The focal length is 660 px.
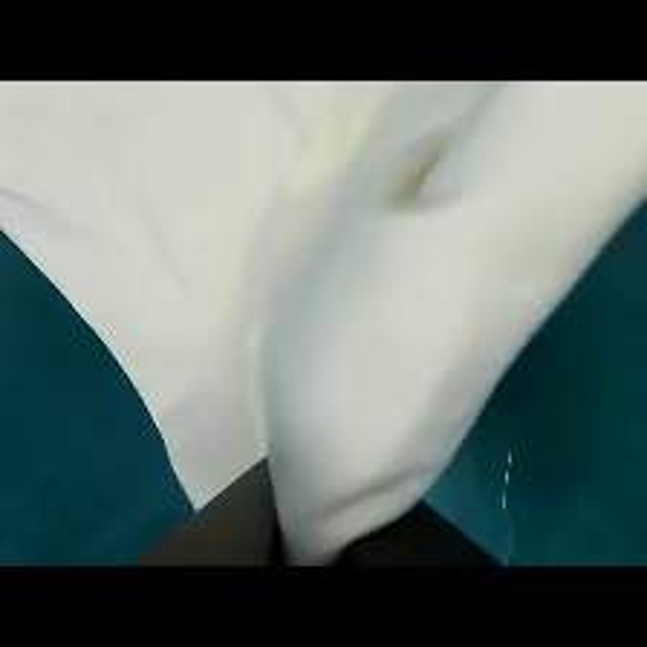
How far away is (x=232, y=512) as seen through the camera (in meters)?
0.12

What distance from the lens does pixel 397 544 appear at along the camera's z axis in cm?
11.0
